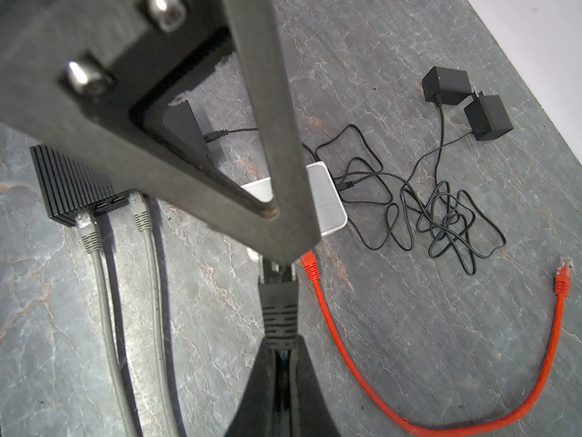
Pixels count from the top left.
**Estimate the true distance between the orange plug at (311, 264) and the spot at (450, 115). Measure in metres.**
They're about 0.29 meters apart.

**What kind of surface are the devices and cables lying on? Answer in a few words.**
A grey, stone-patterned surface

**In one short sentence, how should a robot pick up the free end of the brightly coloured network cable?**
Grip it gently by the sides of its plug, without pulling on the cord or squeezing the locking tab.

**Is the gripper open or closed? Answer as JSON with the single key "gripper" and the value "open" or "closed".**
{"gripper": "closed"}

